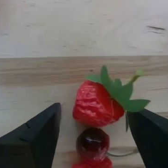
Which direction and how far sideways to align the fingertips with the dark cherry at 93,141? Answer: 4 mm left
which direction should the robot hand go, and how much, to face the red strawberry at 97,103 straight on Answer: 2 mm left; 14 mm up
